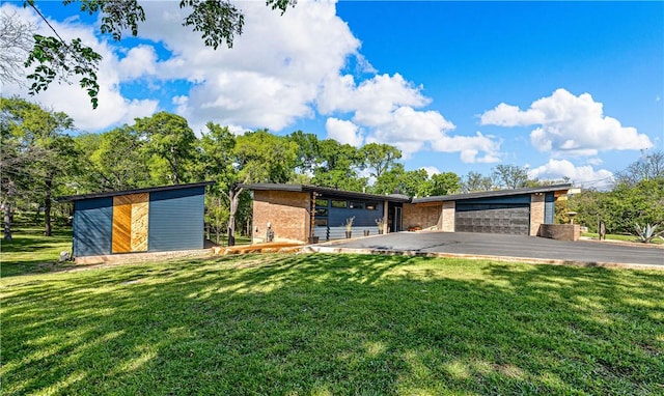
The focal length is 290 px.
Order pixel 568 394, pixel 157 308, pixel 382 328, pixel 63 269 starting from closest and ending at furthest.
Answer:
1. pixel 568 394
2. pixel 382 328
3. pixel 157 308
4. pixel 63 269

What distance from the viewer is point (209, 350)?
9.40 feet

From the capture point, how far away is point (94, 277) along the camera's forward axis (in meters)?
6.97

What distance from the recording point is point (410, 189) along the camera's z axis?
105 ft

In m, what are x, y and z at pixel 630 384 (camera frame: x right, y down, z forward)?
(2.42, 1.51, 2.32)

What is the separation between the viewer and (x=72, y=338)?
3.20 m

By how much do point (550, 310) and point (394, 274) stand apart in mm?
2962

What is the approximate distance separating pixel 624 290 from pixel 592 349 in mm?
3176

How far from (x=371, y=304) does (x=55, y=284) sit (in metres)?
6.95

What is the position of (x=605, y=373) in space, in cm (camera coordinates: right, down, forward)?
(235, 151, 246)

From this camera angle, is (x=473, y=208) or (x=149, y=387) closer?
(x=149, y=387)

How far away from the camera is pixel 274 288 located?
5258 mm

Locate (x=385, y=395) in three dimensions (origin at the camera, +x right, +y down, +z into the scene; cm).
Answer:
(41, 152, 219)

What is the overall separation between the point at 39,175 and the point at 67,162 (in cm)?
1191

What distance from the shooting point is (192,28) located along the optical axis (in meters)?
3.93

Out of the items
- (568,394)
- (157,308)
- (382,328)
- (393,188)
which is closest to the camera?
(568,394)

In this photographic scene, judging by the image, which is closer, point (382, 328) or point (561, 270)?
point (382, 328)

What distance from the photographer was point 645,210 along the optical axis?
45.8ft

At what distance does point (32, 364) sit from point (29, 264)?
11.0 meters

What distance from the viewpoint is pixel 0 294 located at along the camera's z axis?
5434 millimetres

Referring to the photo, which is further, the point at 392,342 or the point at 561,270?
the point at 561,270

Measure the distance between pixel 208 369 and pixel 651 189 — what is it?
2343cm

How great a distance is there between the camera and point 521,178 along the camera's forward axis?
4338 cm
